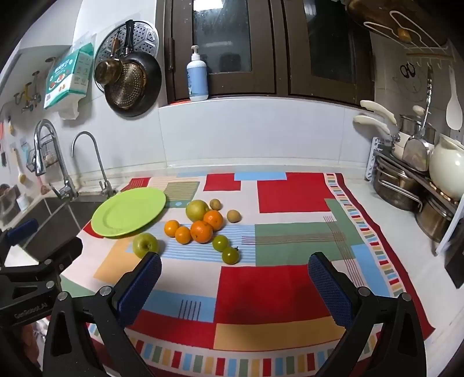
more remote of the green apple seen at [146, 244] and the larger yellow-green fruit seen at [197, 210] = the larger yellow-green fruit
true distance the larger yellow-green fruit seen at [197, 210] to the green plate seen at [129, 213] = 8 in
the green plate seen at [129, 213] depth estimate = 16 in
